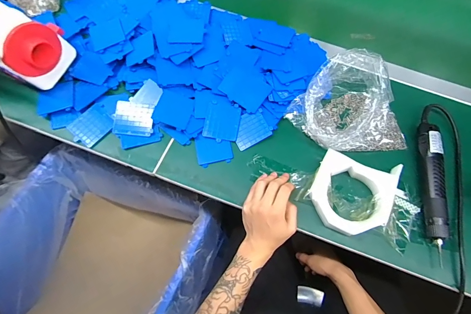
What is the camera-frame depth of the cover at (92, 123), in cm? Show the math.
Edge pixels: (74, 141), (107, 113)
Physical size across the line of sight ≈ 7.9 cm
Size in pixels = √((107 - 74)² + (141 - 113)²) = 43 px
Focal length ≈ 300 px
Depth = focal length · physical size / size in pixels = 300 · 7.9 / 43 = 55.1 cm
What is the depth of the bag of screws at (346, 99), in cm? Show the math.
Edge pixels: (285, 116), (395, 117)
Physical size across the line of sight ≈ 19.4 cm
Size in pixels = √((395 - 285)² + (117 - 116)²) = 110 px
Depth = focal length · physical size / size in pixels = 300 · 19.4 / 110 = 52.9 cm
